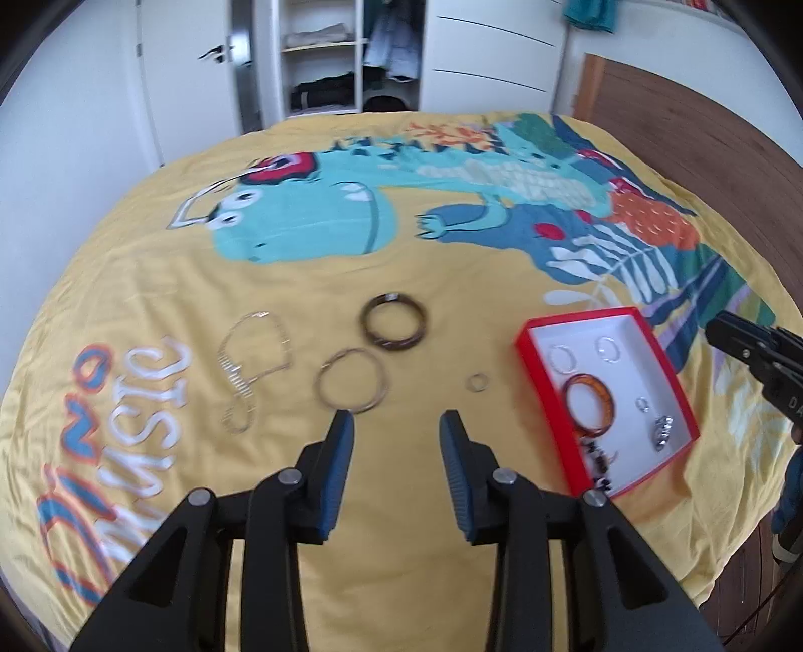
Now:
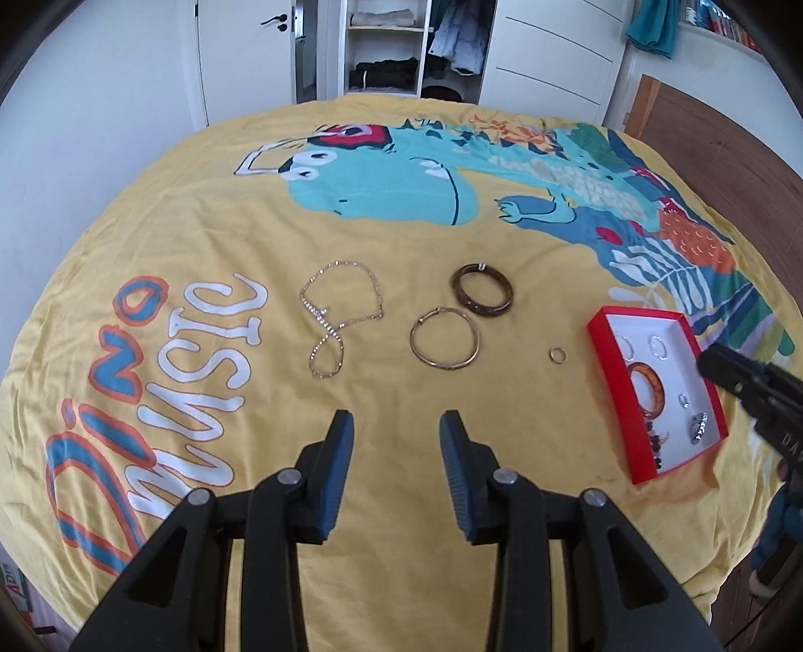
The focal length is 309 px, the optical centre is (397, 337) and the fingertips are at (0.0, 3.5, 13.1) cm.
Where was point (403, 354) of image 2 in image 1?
[309, 404]
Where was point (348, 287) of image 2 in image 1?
[259, 339]
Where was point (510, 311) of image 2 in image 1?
[423, 340]
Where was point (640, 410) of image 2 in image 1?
[578, 431]
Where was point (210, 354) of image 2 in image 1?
[147, 417]
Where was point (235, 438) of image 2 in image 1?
[170, 493]
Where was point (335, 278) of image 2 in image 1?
[247, 331]
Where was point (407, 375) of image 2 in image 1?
[312, 425]
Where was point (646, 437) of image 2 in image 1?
[582, 464]
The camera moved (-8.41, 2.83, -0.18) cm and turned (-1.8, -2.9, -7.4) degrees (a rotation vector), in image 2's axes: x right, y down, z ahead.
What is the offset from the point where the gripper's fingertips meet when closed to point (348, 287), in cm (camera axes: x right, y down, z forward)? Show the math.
Same point in image 1: (259, 339)
Lens distortion: too large to triangulate
Estimated depth ≈ 33.3 cm
Right of the camera ≈ -5.4 cm
Down from the camera ≈ -5.6 cm
From the fingertips = (right, down, depth) - fingertips = (-5.4, -5.6, 33.3) - (0.0, 3.5, 13.1) = (-5.4, -9.1, 20.2) cm
Would closing now pinch that exact spot? no
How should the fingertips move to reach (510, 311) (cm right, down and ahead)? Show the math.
Same point in image 1: (423, 340)
Lens distortion: too large to triangulate
Estimated depth ≈ 33.6 cm
Right of the camera ≈ 12.9 cm
Down from the camera ≈ -3.1 cm
From the fingertips = (right, down, depth) - fingertips = (12.9, -3.1, 33.6) - (0.0, 3.5, 13.1) = (12.9, -6.6, 20.5) cm
Would closing now pinch that exact spot? no
